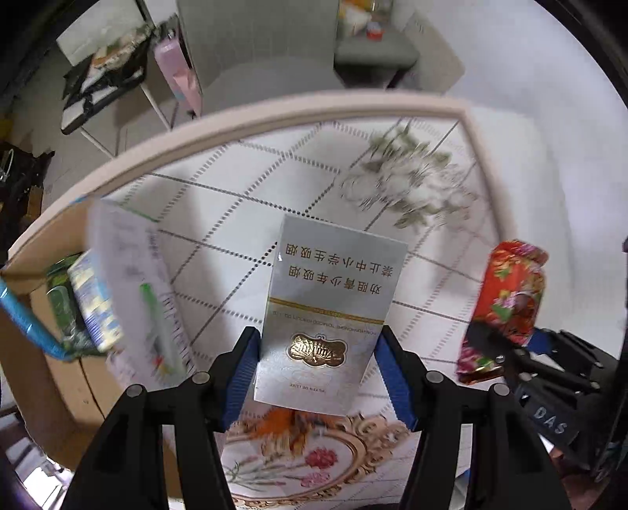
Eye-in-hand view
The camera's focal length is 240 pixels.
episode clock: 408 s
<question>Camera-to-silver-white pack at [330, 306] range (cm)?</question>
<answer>9.9 cm.</answer>
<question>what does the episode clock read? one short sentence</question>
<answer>The episode clock reads 408 s.</answer>
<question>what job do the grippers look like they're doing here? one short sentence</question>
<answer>They seem to be picking up packaged items from the table, likely to pack them into a box.</answer>
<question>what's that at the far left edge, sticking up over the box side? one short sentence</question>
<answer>It's a shiny blue tube-shaped object.</answer>
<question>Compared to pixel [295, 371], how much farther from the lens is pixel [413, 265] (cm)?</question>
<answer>12.3 cm.</answer>
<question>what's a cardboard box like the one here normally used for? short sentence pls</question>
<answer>It's normally used for storing or carrying things.</answer>
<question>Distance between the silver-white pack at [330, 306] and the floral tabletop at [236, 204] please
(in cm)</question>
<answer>14.8 cm.</answer>
